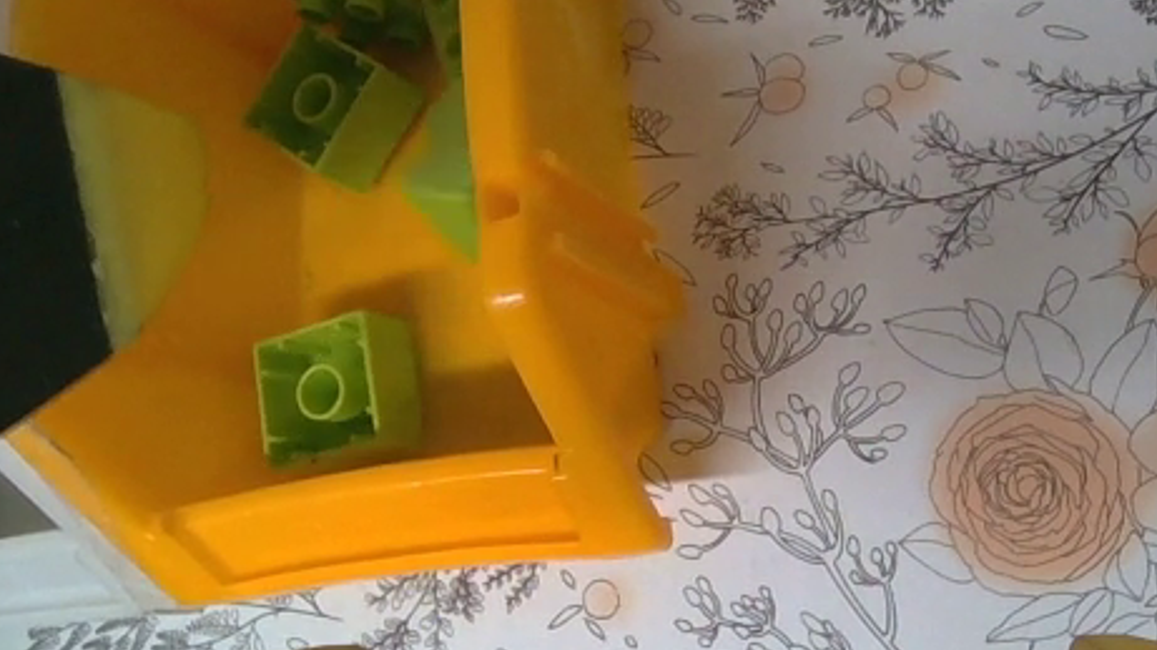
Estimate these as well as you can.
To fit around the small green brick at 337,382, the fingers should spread 3.6 cm.
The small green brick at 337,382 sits 23.4 cm from the camera.
